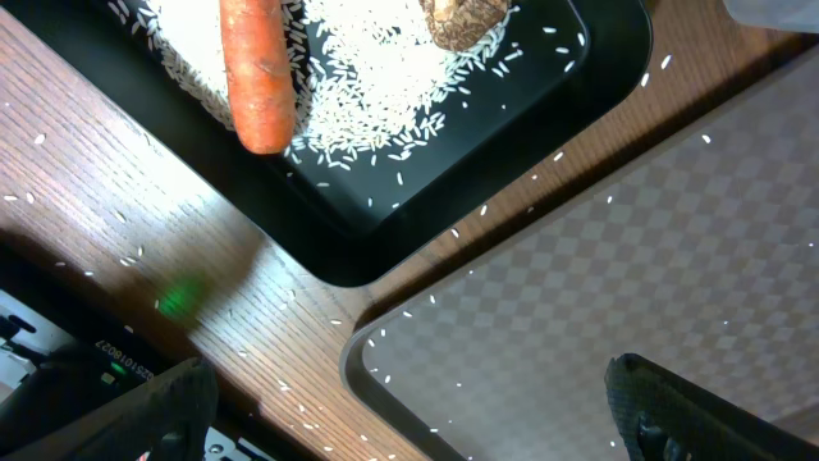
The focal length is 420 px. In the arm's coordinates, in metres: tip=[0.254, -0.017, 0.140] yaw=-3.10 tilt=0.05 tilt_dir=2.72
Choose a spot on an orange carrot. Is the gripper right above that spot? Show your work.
Orange carrot: pixel (257, 63)
Going straight down, the gripper lands at: (400, 168)
Offset right in the picture ≈ -0.061 m
Offset up in the picture ≈ 0.056 m
Picture right, in the arm's axes = (cos(yaw), sin(yaw)) = (cos(-3.10), sin(-3.10)) = (-0.999, -0.042)
Picture up, in the arm's axes = (-sin(yaw), cos(yaw)) = (0.042, -0.999)
Move = offset right * picture right + offset up * picture up = -0.061 * (-0.999, -0.042) + 0.056 * (0.042, -0.999) = (0.063, -0.053) m
Goal = tip + move = (0.254, -0.017) + (0.063, -0.053) = (0.317, -0.070) m
Length of the move = sqrt(0.063^2 + (-0.053)^2) = 0.082 m
Lined up (within 0.02 m)? 0.082 >= 0.02, so no
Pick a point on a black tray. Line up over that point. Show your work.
Black tray: pixel (348, 238)
Going straight down, the gripper lands at: (400, 168)
Offset right in the picture ≈ -0.030 m
Offset up in the picture ≈ -0.042 m
Picture right, in the arm's axes = (cos(yaw), sin(yaw)) = (cos(-3.10), sin(-3.10)) = (-0.999, -0.042)
Picture up, in the arm's axes = (-sin(yaw), cos(yaw)) = (0.042, -0.999)
Move = offset right * picture right + offset up * picture up = -0.030 * (-0.999, -0.042) + (-0.042) * (0.042, -0.999) = (0.028, 0.043) m
Goal = tip + move = (0.254, -0.017) + (0.028, 0.043) = (0.282, 0.026) m
Length of the move = sqrt(0.028^2 + 0.043^2) = 0.051 m
Lined up before the move (within 0.02 m)? 0.051 >= 0.02, so no
